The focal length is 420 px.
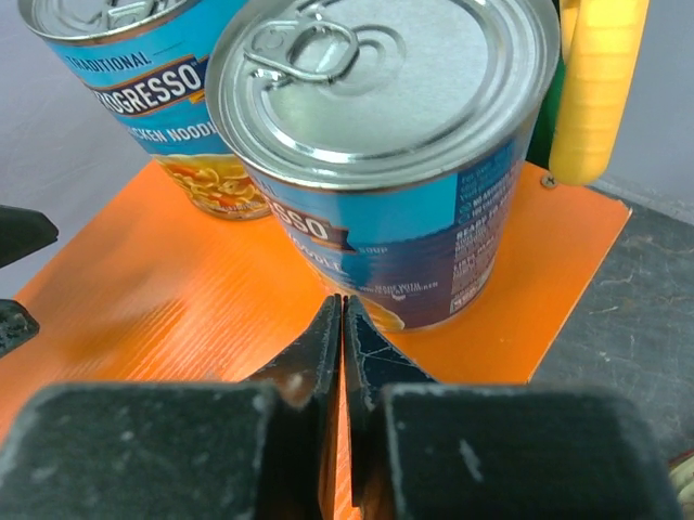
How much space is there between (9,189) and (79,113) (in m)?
0.14

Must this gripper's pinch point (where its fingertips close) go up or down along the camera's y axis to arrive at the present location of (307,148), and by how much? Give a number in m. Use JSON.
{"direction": "up", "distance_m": 0.042}

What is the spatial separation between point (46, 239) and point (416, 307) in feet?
0.54

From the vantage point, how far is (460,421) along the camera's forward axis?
33 mm

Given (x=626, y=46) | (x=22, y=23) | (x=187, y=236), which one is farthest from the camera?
(x=22, y=23)

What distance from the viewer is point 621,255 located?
20.70 inches

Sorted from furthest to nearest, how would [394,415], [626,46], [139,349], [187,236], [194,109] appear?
[187,236], [139,349], [194,109], [626,46], [394,415]

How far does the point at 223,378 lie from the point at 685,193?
57.6 centimetres

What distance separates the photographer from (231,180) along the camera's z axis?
19.3 centimetres

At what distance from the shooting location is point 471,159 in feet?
0.29

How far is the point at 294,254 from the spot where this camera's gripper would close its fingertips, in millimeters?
68

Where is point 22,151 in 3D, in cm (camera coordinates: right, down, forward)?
(-42.3, -14.4, 54.6)

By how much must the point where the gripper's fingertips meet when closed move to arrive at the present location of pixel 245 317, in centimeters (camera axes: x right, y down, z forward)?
(-4.6, 1.0, 5.1)

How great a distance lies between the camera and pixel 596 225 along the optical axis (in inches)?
7.39

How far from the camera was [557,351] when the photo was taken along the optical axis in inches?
19.36

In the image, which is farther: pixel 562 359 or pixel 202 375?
pixel 562 359

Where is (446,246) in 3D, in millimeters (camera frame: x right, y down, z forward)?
(27, -4, 117)

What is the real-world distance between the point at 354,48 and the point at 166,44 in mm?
68

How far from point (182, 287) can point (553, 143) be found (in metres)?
0.18

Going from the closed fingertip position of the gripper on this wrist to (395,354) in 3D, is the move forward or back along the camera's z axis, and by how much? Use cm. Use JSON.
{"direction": "back", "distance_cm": 5.6}

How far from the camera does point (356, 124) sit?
95mm

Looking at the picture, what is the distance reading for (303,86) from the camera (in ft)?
0.34

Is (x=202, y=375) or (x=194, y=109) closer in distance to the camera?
(x=194, y=109)

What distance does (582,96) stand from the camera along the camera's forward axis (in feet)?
0.36

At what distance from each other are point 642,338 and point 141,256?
1.719 feet

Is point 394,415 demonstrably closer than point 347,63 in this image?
Yes

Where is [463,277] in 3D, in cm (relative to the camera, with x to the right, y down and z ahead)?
(4.0, 0.6, 14.5)
